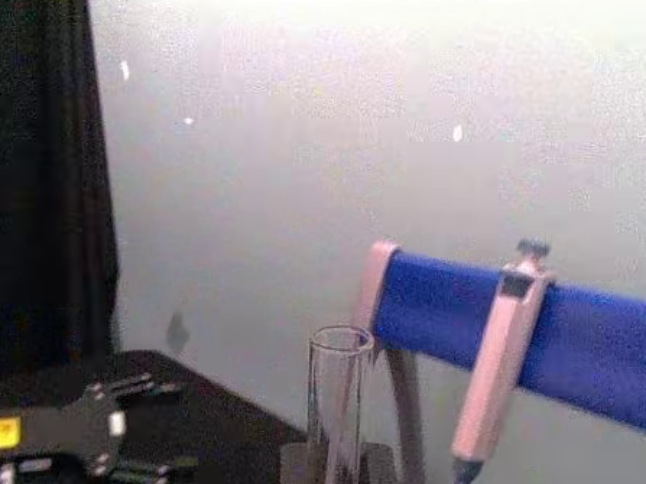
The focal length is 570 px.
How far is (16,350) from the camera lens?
0.990 m

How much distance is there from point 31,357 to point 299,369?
0.596 metres

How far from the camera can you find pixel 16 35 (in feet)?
3.046

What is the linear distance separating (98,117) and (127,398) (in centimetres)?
67.6

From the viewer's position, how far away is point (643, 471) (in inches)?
16.55

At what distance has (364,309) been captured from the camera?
1.432 ft

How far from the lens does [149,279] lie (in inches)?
37.07

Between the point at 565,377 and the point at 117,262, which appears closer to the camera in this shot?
the point at 565,377

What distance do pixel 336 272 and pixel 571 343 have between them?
1.083 feet

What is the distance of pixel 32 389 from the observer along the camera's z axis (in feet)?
2.497

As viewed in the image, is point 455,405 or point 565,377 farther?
point 455,405

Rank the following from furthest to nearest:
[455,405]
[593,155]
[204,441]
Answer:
1. [204,441]
2. [455,405]
3. [593,155]

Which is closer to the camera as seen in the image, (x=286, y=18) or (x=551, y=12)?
(x=551, y=12)

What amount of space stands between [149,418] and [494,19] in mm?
586

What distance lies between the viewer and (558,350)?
1.111 feet

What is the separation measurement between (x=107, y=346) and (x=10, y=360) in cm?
16.6

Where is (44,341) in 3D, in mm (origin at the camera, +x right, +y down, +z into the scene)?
(-514, 184, 1024)

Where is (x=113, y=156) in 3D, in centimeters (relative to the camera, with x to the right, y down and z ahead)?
(-36.0, -14.6, 98.0)

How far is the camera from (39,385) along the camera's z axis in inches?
30.61

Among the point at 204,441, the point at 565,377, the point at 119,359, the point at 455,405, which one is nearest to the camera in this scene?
the point at 565,377

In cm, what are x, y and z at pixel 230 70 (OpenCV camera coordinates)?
(-11.7, -21.6, 73.0)

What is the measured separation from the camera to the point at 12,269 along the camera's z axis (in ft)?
3.177

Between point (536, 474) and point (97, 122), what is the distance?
0.865 metres
